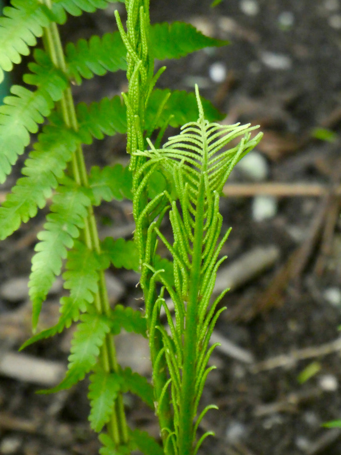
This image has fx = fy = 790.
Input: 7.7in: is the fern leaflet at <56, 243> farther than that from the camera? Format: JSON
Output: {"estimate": true}
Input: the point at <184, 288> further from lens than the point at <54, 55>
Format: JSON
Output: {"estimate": false}
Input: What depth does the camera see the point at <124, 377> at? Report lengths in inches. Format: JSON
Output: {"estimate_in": 17.6}
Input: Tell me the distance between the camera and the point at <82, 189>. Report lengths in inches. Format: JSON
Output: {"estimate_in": 16.3}
